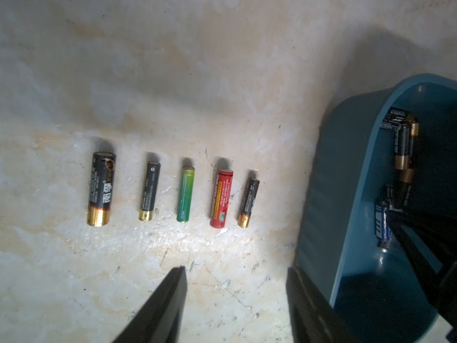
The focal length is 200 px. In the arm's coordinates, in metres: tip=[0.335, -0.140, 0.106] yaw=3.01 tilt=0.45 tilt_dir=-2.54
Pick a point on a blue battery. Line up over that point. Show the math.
Blue battery: pixel (381, 207)
Where the gripper would land: (207, 204)
Offset right in the image ≈ 0.203 m
Offset up in the image ≈ -0.028 m
Image right, in the arm's axes = (cos(yaw), sin(yaw)) = (cos(3.01), sin(3.01)) = (-0.991, 0.131)
Image up, in the arm's axes = (-sin(yaw), cos(yaw)) = (-0.131, -0.991)
Move = offset right × image right + offset up × image up = 0.203 × (-0.991, 0.131) + (-0.028) × (-0.131, -0.991) = (-0.198, 0.054) m
New position = tip + move = (0.335, -0.140) + (-0.198, 0.054) = (0.137, -0.086) m
Length of the move = √((-0.198)² + 0.054²) = 0.205 m
Lined up before moving (within 0.02 m)? 0.205 ≥ 0.02, so no
